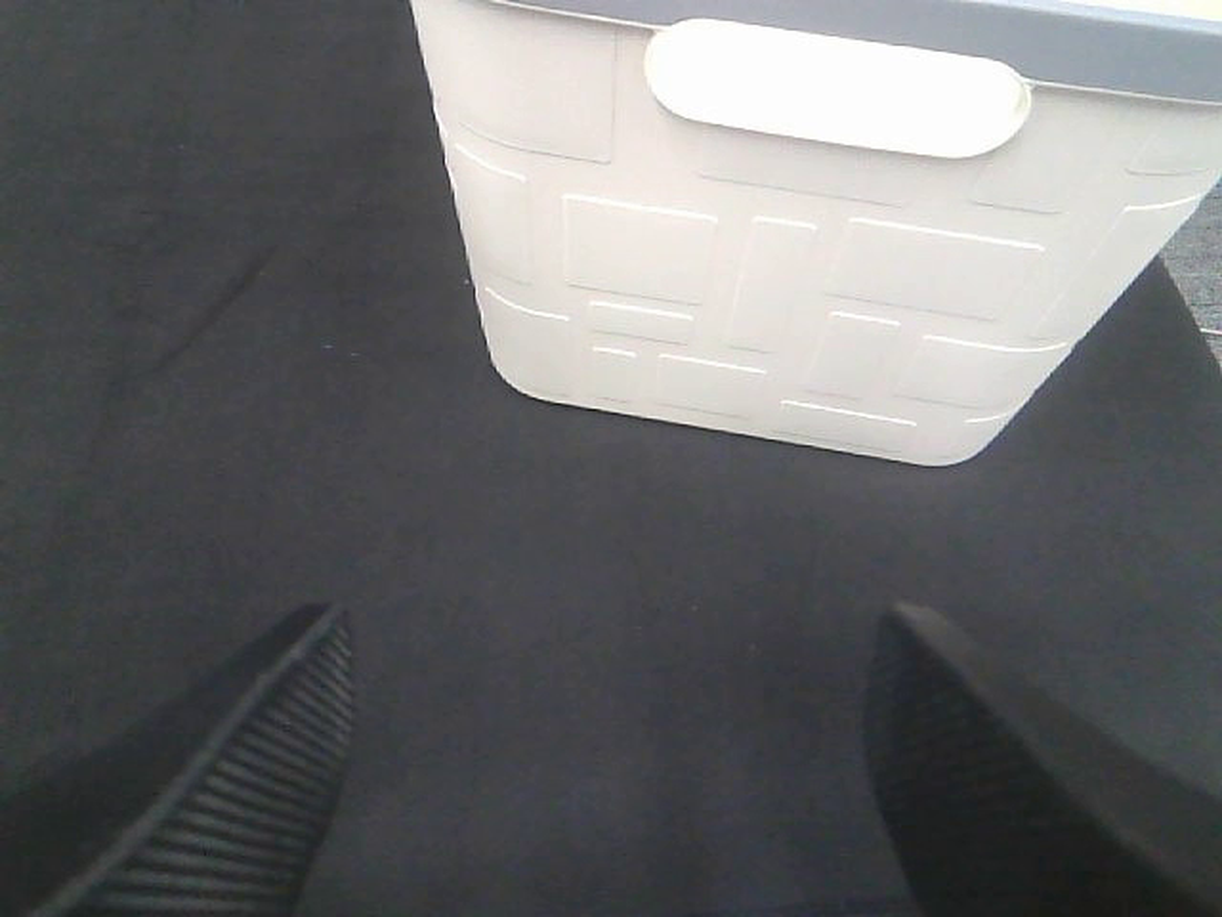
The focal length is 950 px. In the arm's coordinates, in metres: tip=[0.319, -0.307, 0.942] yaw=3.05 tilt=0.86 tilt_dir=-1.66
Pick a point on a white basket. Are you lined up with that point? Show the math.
White basket: pixel (764, 287)
Going straight down, the gripper lands at: (593, 841)
Error right in the image ≈ 0.052 m
Error up in the image ≈ 0.154 m
Image right, in the arm's axes = (cos(yaw), sin(yaw)) = (cos(3.05), sin(3.05)) = (-0.996, 0.091)
Image up, in the arm's axes = (-sin(yaw), cos(yaw)) = (-0.091, -0.996)
Move = error right × image right + error up × image up = 0.052 × (-0.996, 0.091) + 0.154 × (-0.091, -0.996) = (-0.066, -0.149) m
Goal = tip + move = (0.319, -0.307) + (-0.066, -0.149) = (0.253, -0.456) m
Distance to move = √((-0.066)² + (-0.149)²) = 0.163 m
Lined up (within 0.02 m)? 0.163 ≥ 0.02, so no
